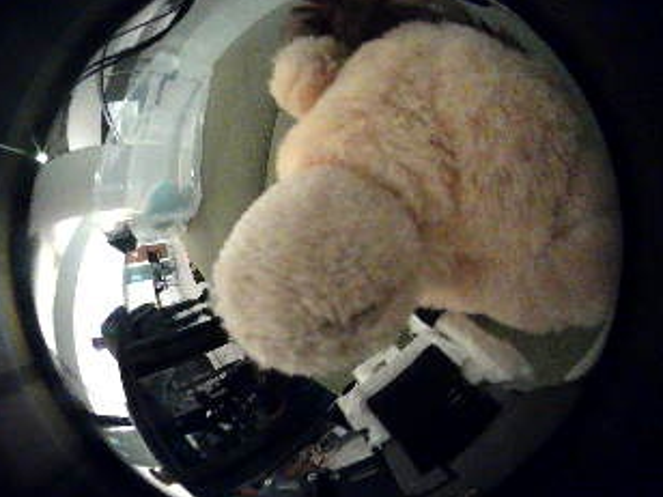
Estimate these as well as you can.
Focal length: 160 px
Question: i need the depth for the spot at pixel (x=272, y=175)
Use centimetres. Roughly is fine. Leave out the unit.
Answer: 14

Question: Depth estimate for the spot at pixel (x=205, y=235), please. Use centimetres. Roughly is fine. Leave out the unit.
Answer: 26

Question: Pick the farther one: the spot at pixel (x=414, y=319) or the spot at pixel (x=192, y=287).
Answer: spot at pixel (x=192, y=287)

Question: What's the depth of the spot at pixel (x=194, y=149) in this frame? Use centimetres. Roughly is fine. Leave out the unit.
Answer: 19

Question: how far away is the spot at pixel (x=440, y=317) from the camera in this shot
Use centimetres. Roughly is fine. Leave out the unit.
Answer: 8

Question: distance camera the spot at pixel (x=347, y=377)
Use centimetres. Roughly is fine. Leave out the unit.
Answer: 14

